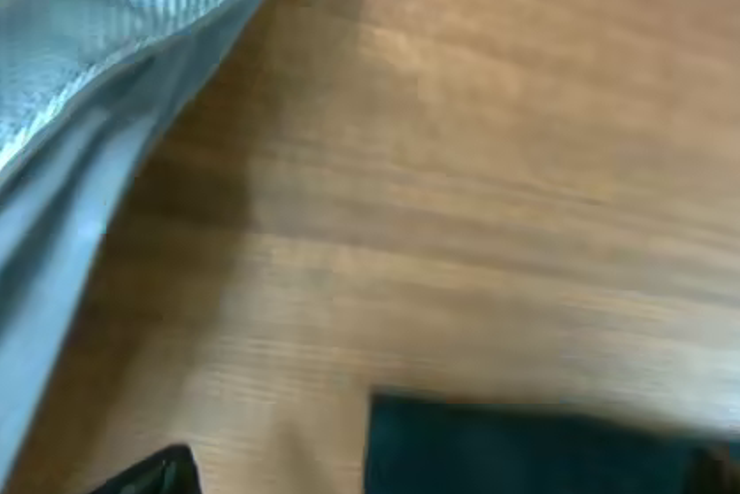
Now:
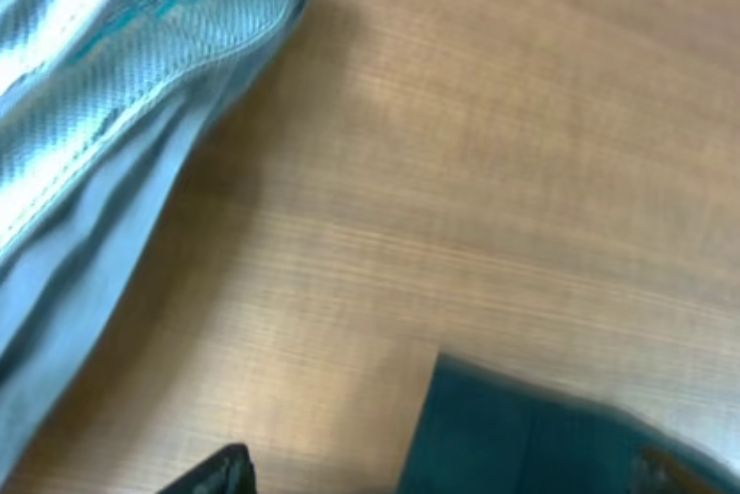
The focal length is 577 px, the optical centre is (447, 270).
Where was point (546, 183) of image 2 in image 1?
[627, 174]
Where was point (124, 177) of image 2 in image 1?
[10, 250]
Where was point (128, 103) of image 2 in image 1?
[9, 134]
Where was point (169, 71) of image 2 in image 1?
[77, 72]
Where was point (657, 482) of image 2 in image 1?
on the gripper
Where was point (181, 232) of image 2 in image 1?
[143, 271]
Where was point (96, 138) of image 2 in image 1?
out of view
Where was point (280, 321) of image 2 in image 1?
[281, 386]
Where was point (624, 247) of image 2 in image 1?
[724, 257]
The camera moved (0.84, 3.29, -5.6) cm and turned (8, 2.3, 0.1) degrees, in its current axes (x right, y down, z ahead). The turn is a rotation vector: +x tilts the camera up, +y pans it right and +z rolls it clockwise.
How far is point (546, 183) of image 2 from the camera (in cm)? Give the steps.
In image 1: (627, 174)
Lens distortion: small
Corrected for the turn = (627, 174) rotated by (-8, -2.3, -0.1) degrees = (600, 256)
Disparity in y = 256 − 183 = 73 px
Pixels from centre = 256 − 270 = -14 px
Depth = (focal length × move down − pixels from centre × move ahead) / disparity = (577 × 3.29 − (-14) × (-5.6)) / 73 = (1898.33 − 78.4) / 73 = 1819.93 / 73 = 24.9 cm
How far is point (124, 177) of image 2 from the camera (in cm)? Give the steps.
In image 1: (10, 250)
Lens distortion: small
Corrected for the turn = (10, 250) rotated by (-8, -2.3, -0.1) degrees = (-30, 332)
Disparity in y = 332 − 177 = 155 px
Pixels from centre = 332 − 270 = 62 px
Depth = (focal length × move down − pixels from centre × move ahead) / disparity = (577 × 3.29 − 62 × (-5.6)) / 155 = (1898.33 − (-347.2)) / 155 = 2245.53 / 155 = 14.5 cm
